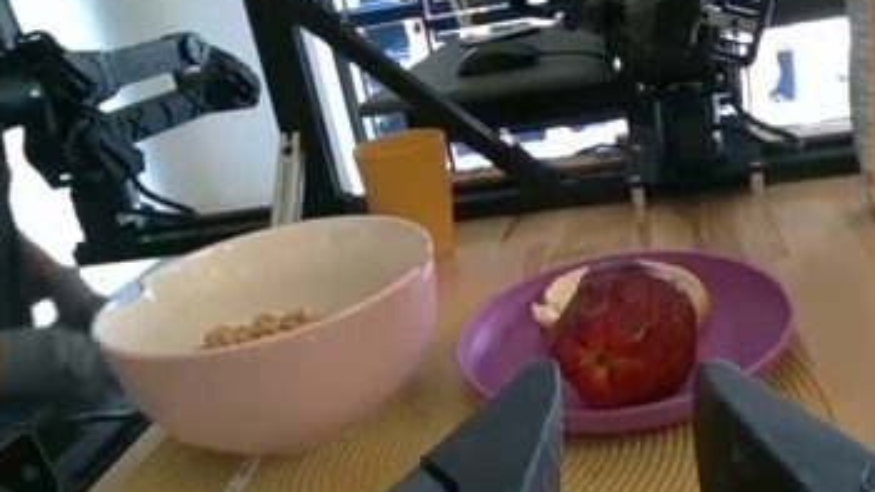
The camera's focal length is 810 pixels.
In image terms, the vertical direction the small purple plate at (748, 318) must move to reach the bowl at (258, 398) is down.
From the camera's view, relative to the apple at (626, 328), the bowl at (258, 398) is on the left.
Which way the bowl at (258, 398) moves to reach the small purple plate at (748, 318), left or right in the image: right.
